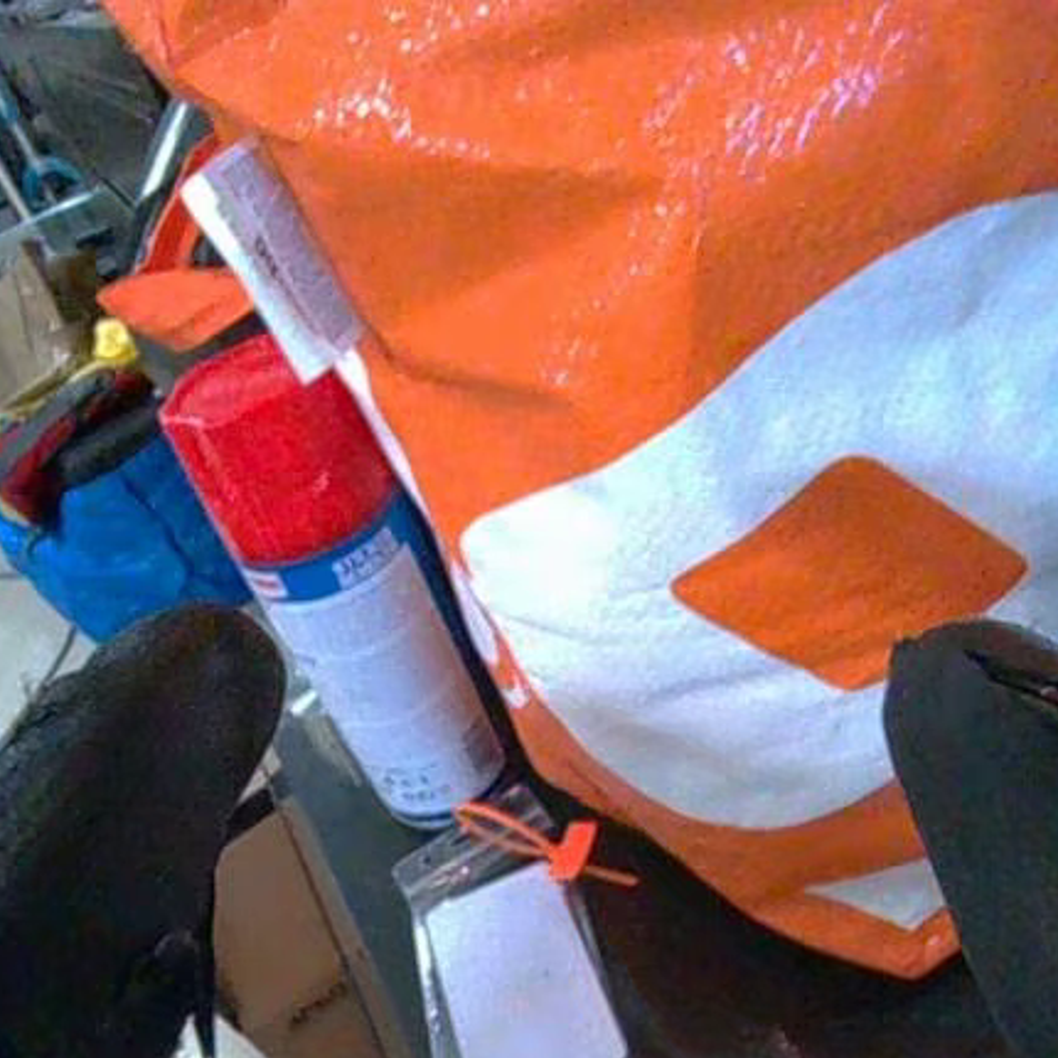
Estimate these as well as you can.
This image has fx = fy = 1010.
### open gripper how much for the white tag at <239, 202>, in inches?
0.6 inches

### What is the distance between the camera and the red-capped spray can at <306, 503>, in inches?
10.5 inches

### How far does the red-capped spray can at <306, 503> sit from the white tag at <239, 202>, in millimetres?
99 millimetres

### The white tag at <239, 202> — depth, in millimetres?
180 millimetres

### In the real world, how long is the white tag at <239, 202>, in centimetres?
4.1 centimetres

